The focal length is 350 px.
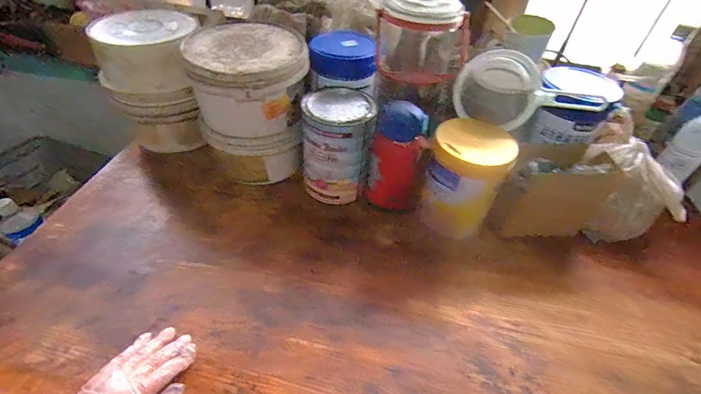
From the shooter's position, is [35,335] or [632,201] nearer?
[35,335]

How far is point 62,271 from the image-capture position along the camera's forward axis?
51.6cm

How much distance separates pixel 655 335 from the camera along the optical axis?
51.3 cm

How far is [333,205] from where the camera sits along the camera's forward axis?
667 millimetres

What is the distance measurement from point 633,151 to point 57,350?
0.913 meters

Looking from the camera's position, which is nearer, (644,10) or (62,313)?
(62,313)

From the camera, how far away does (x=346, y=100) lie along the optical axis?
0.608 m

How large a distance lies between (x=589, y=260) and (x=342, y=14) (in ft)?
2.112

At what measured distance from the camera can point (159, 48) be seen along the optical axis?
1.995 feet

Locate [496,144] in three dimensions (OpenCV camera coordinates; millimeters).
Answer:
(228, -83, 547)

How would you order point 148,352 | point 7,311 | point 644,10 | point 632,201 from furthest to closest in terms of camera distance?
point 644,10, point 632,201, point 7,311, point 148,352

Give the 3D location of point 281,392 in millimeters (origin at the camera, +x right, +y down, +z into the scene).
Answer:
(-84, 239, 428)

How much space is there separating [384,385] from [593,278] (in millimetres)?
403

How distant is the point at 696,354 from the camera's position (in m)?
0.486

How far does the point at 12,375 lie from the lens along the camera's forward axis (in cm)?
41.7

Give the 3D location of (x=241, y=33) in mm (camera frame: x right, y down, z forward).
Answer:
(-193, -288, 618)

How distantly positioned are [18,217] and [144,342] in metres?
0.532

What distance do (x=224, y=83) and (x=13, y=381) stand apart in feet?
1.483

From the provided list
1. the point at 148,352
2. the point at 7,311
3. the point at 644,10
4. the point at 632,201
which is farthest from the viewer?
the point at 644,10

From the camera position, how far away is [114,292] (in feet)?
1.633

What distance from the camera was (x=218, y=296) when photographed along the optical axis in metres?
0.515

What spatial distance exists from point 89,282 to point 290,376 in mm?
322
